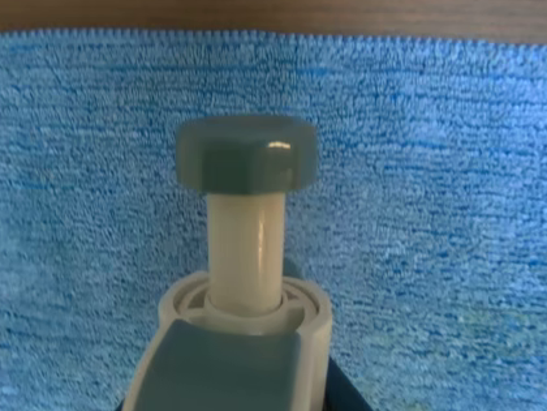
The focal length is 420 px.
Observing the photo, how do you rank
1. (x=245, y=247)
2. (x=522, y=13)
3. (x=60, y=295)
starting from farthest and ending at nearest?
(x=60, y=295) → (x=522, y=13) → (x=245, y=247)

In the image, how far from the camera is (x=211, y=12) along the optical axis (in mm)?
142

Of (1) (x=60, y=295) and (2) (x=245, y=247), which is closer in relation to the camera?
(2) (x=245, y=247)

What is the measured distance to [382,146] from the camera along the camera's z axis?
0.15 metres

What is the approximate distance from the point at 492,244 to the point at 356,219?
0.05 metres

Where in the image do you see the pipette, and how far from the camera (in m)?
(245,242), 0.071 m

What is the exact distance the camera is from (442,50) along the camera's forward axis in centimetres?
14.1

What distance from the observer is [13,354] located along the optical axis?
178mm

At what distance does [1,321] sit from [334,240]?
0.489ft

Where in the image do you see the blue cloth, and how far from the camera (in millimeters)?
(473,215), 151 millimeters

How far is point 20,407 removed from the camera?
18.5cm

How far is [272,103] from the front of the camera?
0.484 ft

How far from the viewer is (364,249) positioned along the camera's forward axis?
15.6 cm

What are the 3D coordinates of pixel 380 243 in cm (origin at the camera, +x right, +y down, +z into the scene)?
(3.8, 1.4, 15.5)

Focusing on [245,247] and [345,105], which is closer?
[245,247]

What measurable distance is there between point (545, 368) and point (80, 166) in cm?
18.8

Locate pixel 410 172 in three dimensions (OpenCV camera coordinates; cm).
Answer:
(4.6, -1.1, 14.9)

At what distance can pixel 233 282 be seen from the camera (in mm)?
72

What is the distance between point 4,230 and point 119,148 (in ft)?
0.21
